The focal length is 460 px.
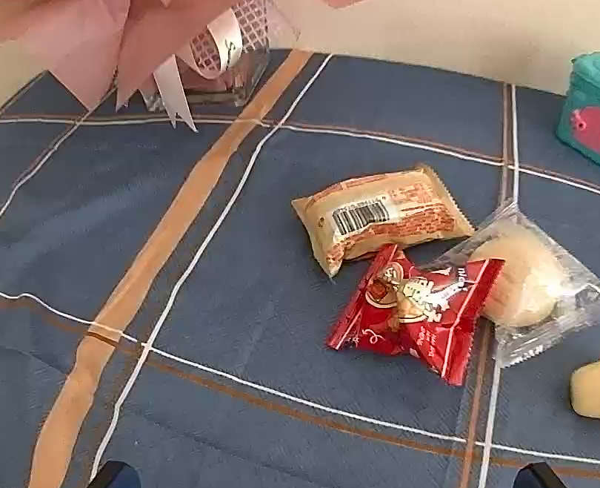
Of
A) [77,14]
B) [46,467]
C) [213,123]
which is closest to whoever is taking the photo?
[46,467]

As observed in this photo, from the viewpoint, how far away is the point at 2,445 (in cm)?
21.3

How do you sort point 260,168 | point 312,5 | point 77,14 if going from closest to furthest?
point 77,14 < point 260,168 < point 312,5

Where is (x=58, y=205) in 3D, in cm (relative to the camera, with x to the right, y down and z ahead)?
(-20.4, -4.1, 35.1)

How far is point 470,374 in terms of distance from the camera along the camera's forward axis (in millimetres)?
227

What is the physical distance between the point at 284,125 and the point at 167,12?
0.146 m

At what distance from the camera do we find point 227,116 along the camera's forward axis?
0.406 metres

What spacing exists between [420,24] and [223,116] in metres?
0.224

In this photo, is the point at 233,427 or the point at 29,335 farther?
the point at 29,335

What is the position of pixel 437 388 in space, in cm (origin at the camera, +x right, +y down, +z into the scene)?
(7.3, 7.5, 22.3)

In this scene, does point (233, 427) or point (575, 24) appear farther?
point (575, 24)

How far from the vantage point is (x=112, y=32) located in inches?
11.48

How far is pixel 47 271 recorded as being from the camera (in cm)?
30.2

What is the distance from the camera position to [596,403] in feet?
0.618

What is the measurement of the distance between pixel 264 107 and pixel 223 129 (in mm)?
47

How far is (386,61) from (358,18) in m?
0.057

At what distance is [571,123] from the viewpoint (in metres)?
0.344

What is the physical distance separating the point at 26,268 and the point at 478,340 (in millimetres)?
322

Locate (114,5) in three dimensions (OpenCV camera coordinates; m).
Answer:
(-0.132, -0.178, 0.278)

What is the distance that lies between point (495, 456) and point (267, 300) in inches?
6.13

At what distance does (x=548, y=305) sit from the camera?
0.698 feet

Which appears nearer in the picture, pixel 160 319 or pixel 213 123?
pixel 160 319

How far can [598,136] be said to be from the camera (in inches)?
12.88
